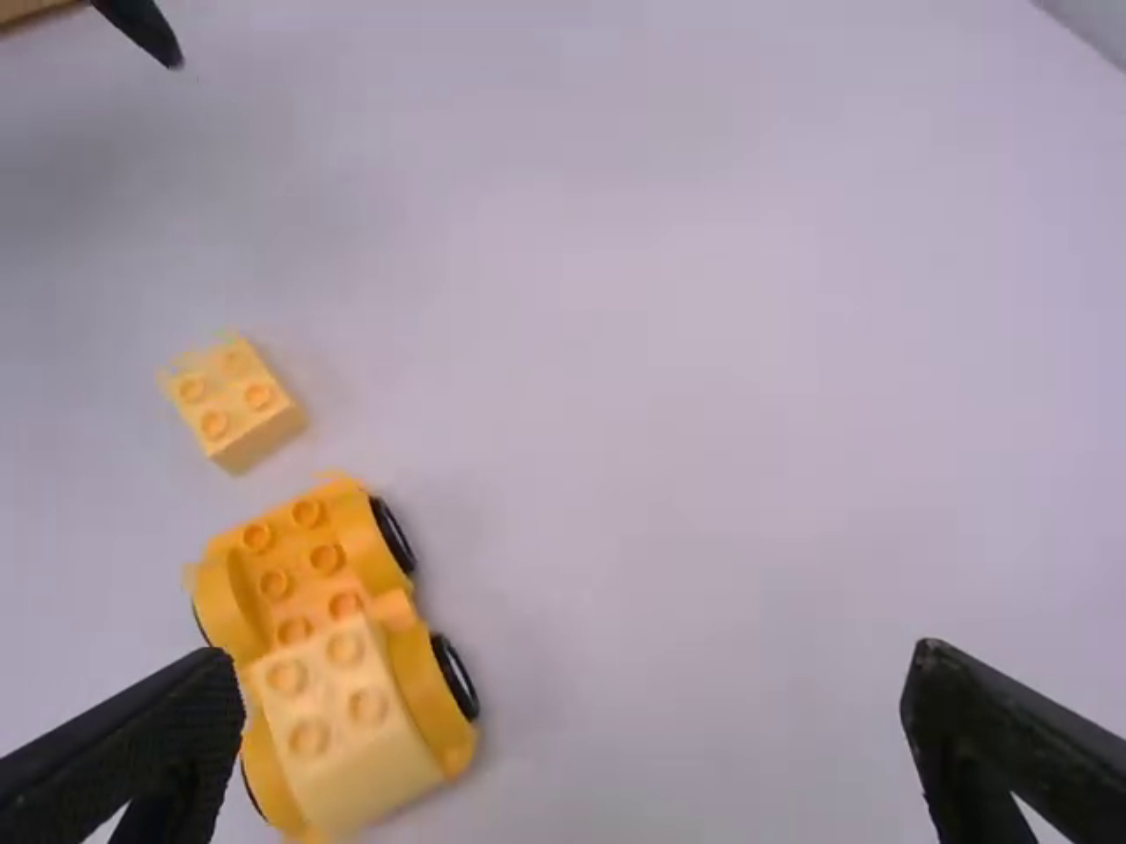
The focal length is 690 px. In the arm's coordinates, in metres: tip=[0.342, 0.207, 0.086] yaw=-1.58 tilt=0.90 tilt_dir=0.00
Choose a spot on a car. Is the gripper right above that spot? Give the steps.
Car: at (291, 581)
Going straight down, the gripper lands at: (576, 723)
Gap right in the image ≈ -0.083 m
Gap up in the image ≈ 0.038 m
Image right, in the arm's axes = (cos(yaw), sin(yaw)) = (cos(-1.58), sin(-1.58)) = (-0.009, -1.000)
Image up, in the arm's axes = (-sin(yaw), cos(yaw)) = (1.000, -0.009)
Move = gap right * image right + gap up * image up = -0.083 * (-0.009, -1.000) + 0.038 * (1.000, -0.009) = (0.039, 0.083) m
Target = tip + move = (0.342, 0.207) + (0.039, 0.083) = (0.381, 0.290) m
Length of the move = sqrt(0.039^2 + 0.083^2) = 0.092 m
Lined up (within 0.02 m)? 0.092 >= 0.02, so no
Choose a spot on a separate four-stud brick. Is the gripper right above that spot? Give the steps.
Separate four-stud brick: at (233, 401)
Going straight down, the gripper lands at: (576, 723)
Gap right in the image ≈ -0.113 m
Gap up in the image ≈ 0.098 m
Image right, in the arm's axes = (cos(yaw), sin(yaw)) = (cos(-1.58), sin(-1.58)) = (-0.009, -1.000)
Image up, in the arm's axes = (-sin(yaw), cos(yaw)) = (1.000, -0.009)
Move = gap right * image right + gap up * image up = -0.113 * (-0.009, -1.000) + 0.098 * (1.000, -0.009) = (0.099, 0.112) m
Target = tip + move = (0.342, 0.207) + (0.099, 0.112) = (0.441, 0.319) m
Length of the move = sqrt(0.099^2 + 0.112^2) = 0.149 m
Lined up (within 0.02 m)? 0.149 >= 0.02, so no
